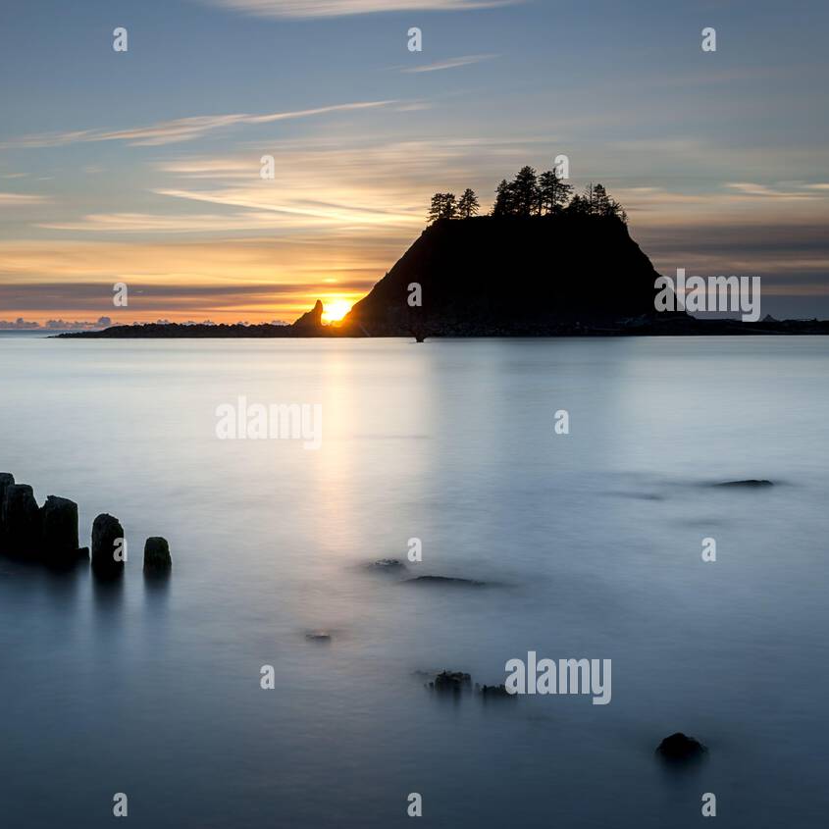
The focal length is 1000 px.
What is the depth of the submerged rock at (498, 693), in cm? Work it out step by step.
Opposite edges: (478, 694), (518, 694)
Real size ≈ 38.8 cm
Size in pixels = 518 - 478 = 40 px
Depth = focal length · real size / size in pixels = 1000 · 38.8 / 40 = 970.0 cm
